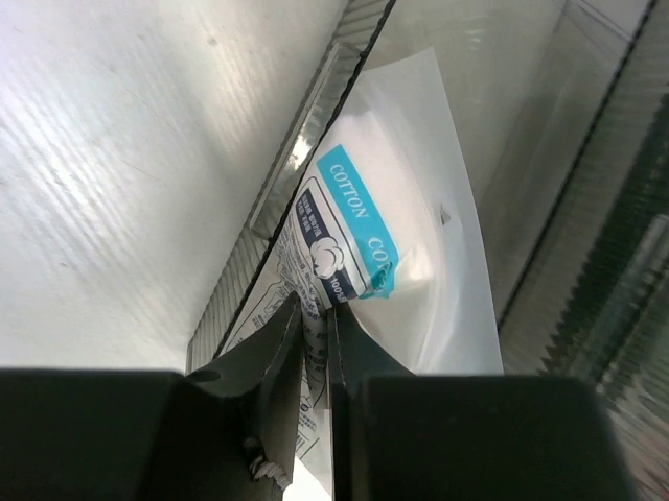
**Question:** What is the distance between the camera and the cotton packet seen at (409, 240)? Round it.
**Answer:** Somewhere near 0.11 m.

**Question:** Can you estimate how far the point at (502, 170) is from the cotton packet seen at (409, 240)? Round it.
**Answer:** It comes to 0.14 m.

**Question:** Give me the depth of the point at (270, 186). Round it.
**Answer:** The point at (270, 186) sits about 0.19 m away.

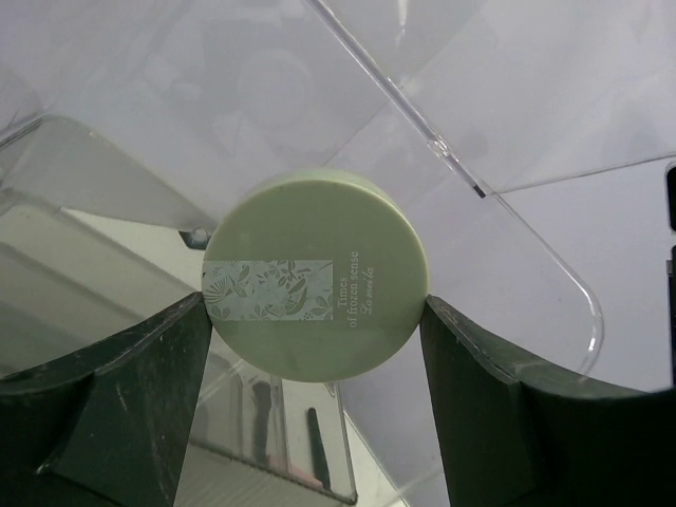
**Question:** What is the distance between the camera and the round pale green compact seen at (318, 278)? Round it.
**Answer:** Somewhere near 0.13 m.

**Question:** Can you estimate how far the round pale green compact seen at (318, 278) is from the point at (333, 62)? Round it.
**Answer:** It comes to 0.49 m.

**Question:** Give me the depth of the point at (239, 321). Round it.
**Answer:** The point at (239, 321) sits about 0.14 m away.

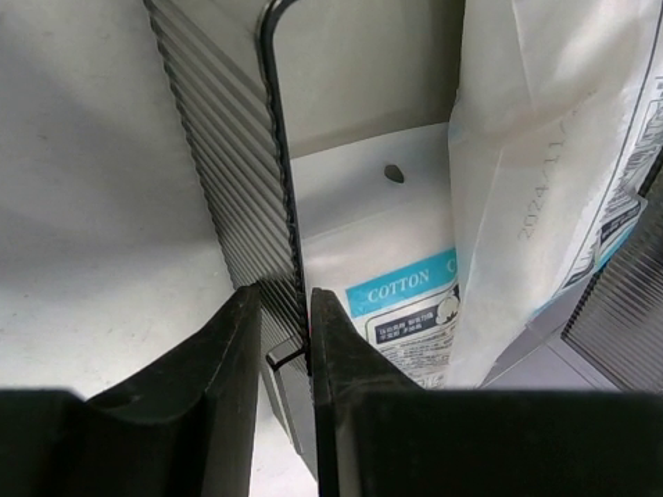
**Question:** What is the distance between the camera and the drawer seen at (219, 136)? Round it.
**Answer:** Somewhere near 0.11 m.

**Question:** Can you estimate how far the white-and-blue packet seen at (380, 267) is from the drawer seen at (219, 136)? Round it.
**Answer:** It comes to 0.07 m.

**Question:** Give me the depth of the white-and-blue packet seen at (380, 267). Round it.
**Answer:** The white-and-blue packet seen at (380, 267) sits about 0.17 m away.

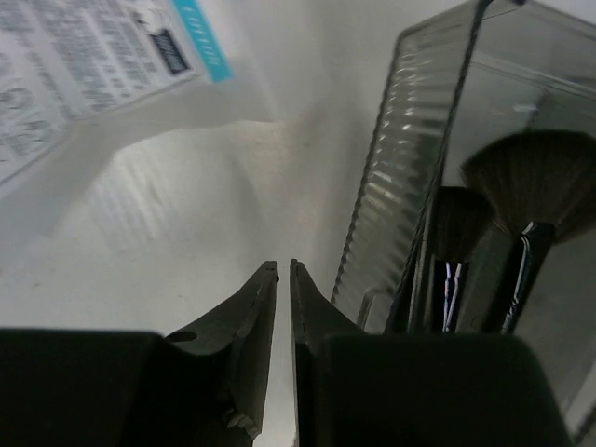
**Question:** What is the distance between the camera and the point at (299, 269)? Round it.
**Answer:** Somewhere near 0.13 m.

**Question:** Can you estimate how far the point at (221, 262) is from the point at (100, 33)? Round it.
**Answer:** It comes to 0.12 m.

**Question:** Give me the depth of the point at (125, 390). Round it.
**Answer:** The point at (125, 390) sits about 0.03 m away.

